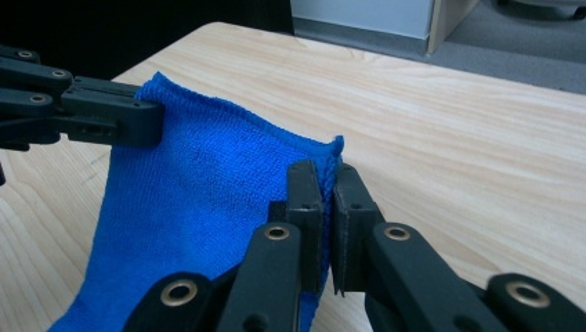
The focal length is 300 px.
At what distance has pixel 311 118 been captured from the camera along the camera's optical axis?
290 mm

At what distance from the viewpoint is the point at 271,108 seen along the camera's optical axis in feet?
1.02

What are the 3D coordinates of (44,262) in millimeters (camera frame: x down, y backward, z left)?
(75, -232, 193)

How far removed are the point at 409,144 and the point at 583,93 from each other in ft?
3.95

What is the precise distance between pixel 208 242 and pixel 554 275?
187 mm

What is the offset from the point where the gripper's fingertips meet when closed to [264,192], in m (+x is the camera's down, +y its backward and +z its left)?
(0.004, -0.004, 0.020)

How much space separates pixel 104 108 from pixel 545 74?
1.46 meters

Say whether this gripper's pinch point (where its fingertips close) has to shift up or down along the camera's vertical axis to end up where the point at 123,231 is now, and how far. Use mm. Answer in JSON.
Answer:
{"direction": "down", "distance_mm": 29}

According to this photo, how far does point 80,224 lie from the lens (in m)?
0.25

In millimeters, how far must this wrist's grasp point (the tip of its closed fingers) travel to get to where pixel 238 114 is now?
54

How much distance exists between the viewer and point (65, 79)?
138 mm

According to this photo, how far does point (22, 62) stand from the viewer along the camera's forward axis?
0.14 meters

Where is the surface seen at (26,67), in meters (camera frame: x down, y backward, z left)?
(-0.046, -0.139, 0.123)

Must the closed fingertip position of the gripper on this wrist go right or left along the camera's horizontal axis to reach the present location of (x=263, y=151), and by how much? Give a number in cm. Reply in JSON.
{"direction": "left", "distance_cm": 2.1}

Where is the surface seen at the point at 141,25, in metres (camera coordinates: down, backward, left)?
(-0.455, -0.969, 0.490)

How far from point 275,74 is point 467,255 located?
10.66 inches

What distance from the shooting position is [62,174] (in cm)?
30.1

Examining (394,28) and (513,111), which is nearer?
(513,111)

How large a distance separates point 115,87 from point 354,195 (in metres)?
0.13

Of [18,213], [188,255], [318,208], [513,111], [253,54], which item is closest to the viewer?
[318,208]

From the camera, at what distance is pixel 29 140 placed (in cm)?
12.6

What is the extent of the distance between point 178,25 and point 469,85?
1058 mm

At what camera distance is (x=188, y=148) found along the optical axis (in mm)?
146

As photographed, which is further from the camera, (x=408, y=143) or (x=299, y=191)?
(x=408, y=143)

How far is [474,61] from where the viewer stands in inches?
48.96

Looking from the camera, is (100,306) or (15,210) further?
(15,210)

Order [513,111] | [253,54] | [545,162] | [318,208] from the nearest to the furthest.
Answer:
1. [318,208]
2. [545,162]
3. [513,111]
4. [253,54]
